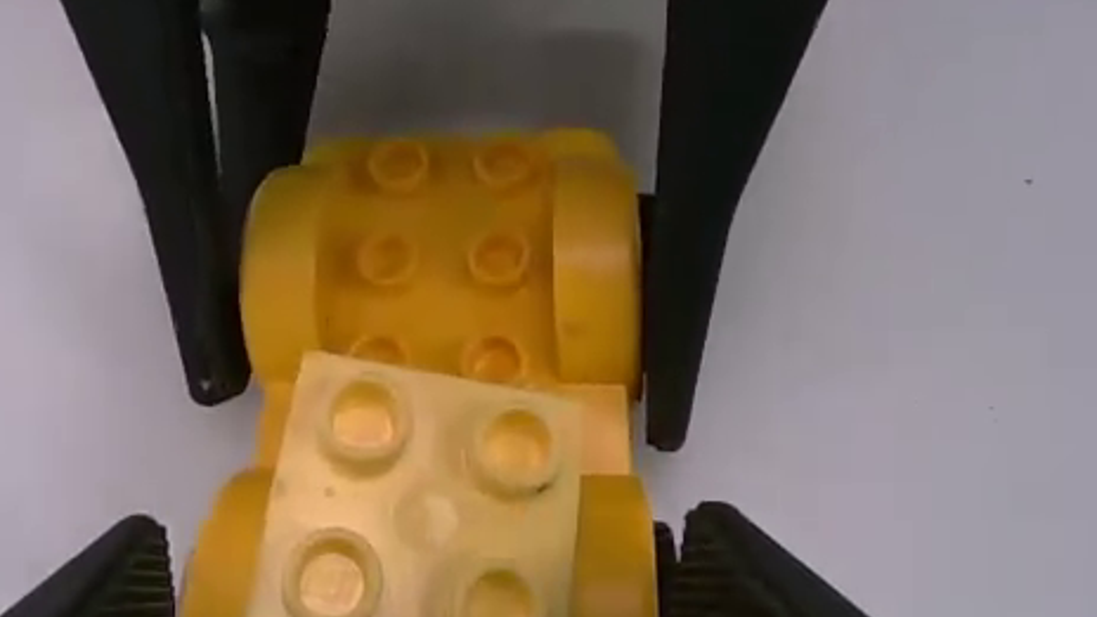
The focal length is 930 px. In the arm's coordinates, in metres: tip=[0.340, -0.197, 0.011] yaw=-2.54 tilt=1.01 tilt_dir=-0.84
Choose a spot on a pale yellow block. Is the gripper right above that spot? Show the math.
Pale yellow block: at (410, 561)
Where the gripper would land: (427, 561)
Error right in the image ≈ -0.001 m
Error up in the image ≈ -0.001 m
Image right, in the arm's axes = (cos(yaw), sin(yaw)) = (cos(-2.54), sin(-2.54)) = (-0.824, -0.566)
Image up, in the arm's axes = (-sin(yaw), cos(yaw)) = (0.566, -0.824)
Move = error right × image right + error up × image up = -0.001 × (-0.824, -0.566) + (-0.001) × (0.566, -0.824) = (0.000, 0.001) m
Target = tip + move = (0.340, -0.197) + (0.000, 0.001) = (0.340, -0.196) m
Distance to move = √(0.000² + 0.001²) = 0.001 m
Lined up (within 0.02 m)? 0.001 < 0.02, so yes
